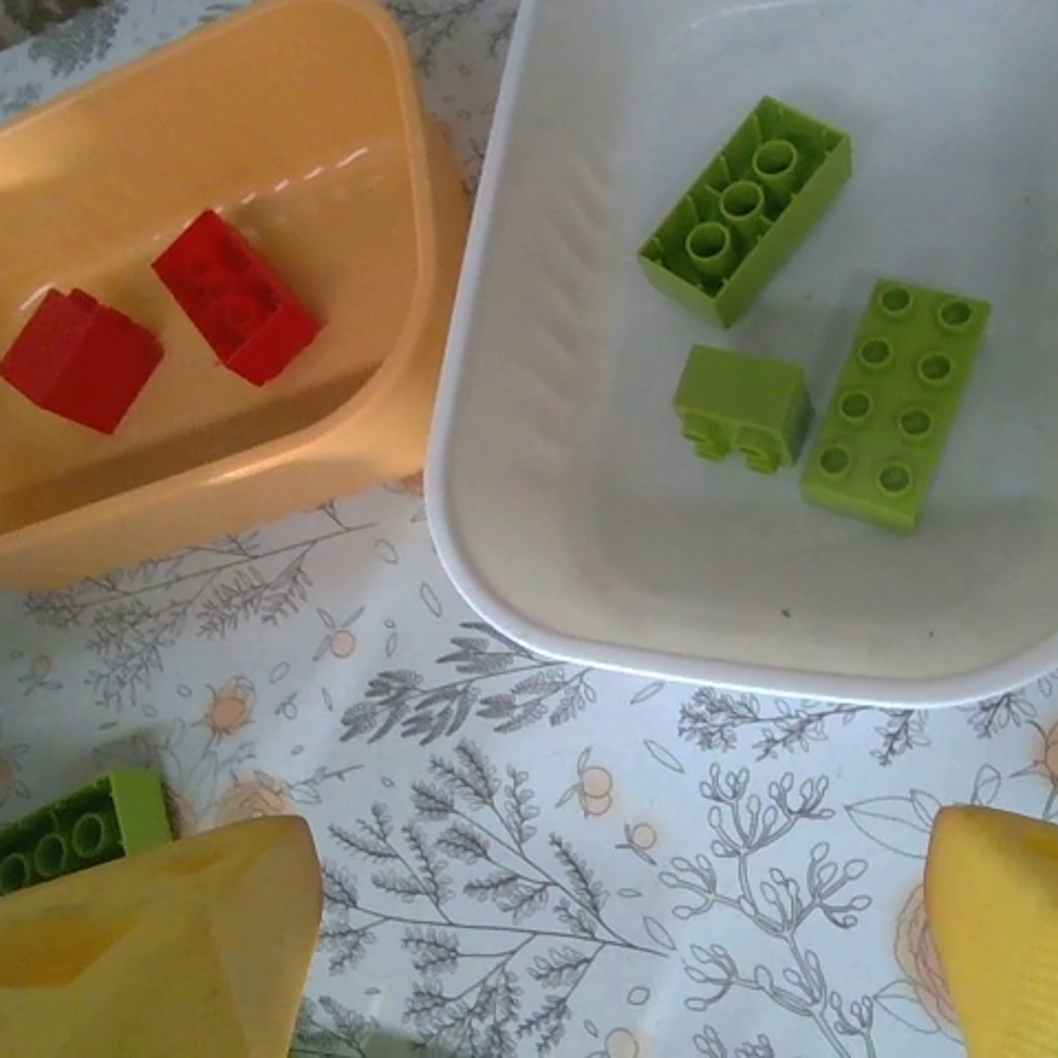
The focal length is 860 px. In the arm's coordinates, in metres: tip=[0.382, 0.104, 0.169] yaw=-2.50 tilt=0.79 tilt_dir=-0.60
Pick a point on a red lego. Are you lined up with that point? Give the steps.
Red lego: at (256, 325)
Going straight down, the gripper lands at: (793, 817)
Error right in the picture ≈ -0.169 m
Error up in the picture ≈ 0.166 m
Picture right, in the arm's axes = (cos(yaw), sin(yaw)) = (cos(-2.50), sin(-2.50)) = (-0.801, -0.598)
Picture up, in the arm's axes = (-sin(yaw), cos(yaw)) = (0.598, -0.801)
Move = error right * picture right + error up * picture up = -0.169 * (-0.801, -0.598) + 0.166 * (0.598, -0.801) = (0.235, -0.032) m
New position = tip + move = (0.382, 0.104) + (0.235, -0.032) = (0.617, 0.072) m
Length of the move = sqrt(0.235^2 + (-0.032)^2) = 0.237 m
Lined up (within 0.02 m)? 0.237 >= 0.02, so no
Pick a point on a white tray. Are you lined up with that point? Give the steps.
White tray: at (1010, 126)
Going straight down, the gripper lands at: (793, 817)
Error right in the picture ≈ 0.081 m
Error up in the picture ≈ 0.198 m
Picture right, in the arm's axes = (cos(yaw), sin(yaw)) = (cos(-2.50), sin(-2.50)) = (-0.801, -0.598)
Picture up, in the arm's axes = (-sin(yaw), cos(yaw)) = (0.598, -0.801)
Move = error right * picture right + error up * picture up = 0.081 * (-0.801, -0.598) + 0.198 * (0.598, -0.801) = (0.054, -0.207) m
New position = tip + move = (0.382, 0.104) + (0.054, -0.207) = (0.436, -0.103) m
Length of the move = sqrt(0.054^2 + (-0.207)^2) = 0.214 m
Lined up (within 0.02 m)? 0.214 >= 0.02, so no
